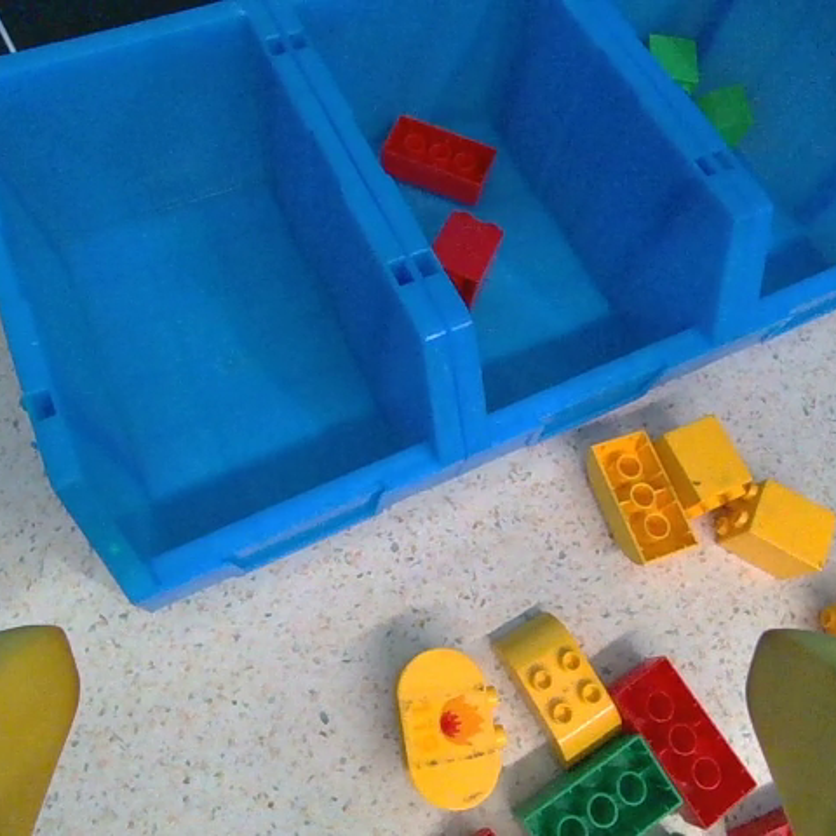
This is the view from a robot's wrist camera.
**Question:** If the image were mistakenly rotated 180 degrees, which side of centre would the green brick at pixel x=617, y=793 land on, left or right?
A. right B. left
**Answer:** B.

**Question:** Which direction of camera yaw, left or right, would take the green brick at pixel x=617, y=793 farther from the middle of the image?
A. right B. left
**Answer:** B.

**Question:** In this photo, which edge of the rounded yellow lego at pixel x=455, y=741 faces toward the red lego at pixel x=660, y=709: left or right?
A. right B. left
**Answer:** A.

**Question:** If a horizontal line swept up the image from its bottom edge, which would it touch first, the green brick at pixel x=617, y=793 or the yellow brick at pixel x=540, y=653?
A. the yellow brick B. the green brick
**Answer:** B.

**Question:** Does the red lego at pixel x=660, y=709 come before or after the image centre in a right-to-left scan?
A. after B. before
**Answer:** B.

